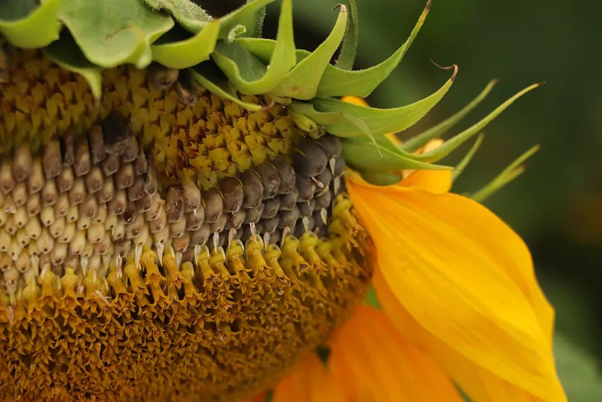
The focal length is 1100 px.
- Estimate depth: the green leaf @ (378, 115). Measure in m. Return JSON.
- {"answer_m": 0.249}
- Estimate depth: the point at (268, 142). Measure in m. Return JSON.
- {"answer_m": 0.255}
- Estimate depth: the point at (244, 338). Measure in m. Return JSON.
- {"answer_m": 0.275}
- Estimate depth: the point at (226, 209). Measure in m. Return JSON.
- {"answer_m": 0.250}
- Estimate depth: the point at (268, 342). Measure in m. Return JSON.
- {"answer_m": 0.283}
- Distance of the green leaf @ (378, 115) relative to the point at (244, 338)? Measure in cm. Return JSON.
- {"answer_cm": 6.7}
